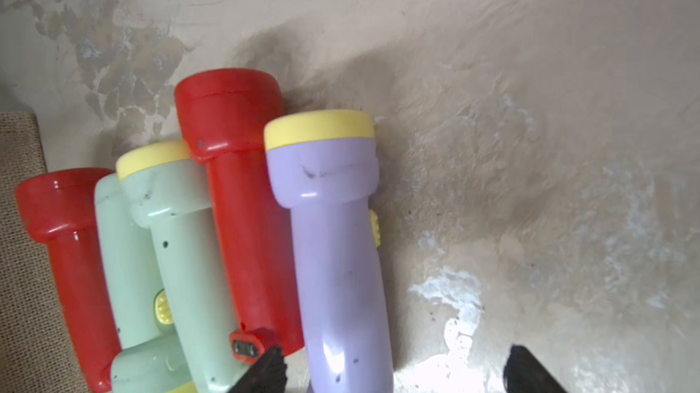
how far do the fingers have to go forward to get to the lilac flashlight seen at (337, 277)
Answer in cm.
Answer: 3.5 cm
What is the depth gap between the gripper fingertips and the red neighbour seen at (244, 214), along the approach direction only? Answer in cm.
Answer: 5.7 cm
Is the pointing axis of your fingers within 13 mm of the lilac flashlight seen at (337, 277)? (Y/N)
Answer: N
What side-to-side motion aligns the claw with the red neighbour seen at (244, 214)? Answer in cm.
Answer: 6.8 cm left
